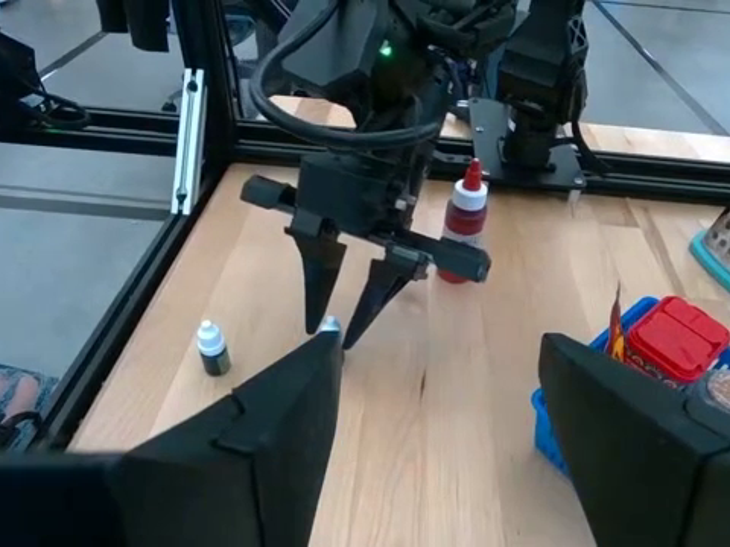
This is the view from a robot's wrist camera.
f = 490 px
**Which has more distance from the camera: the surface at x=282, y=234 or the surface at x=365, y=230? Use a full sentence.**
Of the surface at x=365, y=230 and the surface at x=282, y=234, the more remote from the camera is the surface at x=282, y=234.

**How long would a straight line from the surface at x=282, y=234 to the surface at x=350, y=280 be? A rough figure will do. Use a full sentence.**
Taking depth into account, the surface at x=282, y=234 and the surface at x=350, y=280 are 0.09 meters apart.

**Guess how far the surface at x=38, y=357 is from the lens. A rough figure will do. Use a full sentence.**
The surface at x=38, y=357 sits 1.43 meters from the camera.

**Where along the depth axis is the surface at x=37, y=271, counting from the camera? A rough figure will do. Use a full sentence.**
The surface at x=37, y=271 has a depth from the camera of 1.70 meters.

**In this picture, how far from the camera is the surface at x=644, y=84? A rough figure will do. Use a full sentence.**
The surface at x=644, y=84 has a depth from the camera of 2.95 meters.

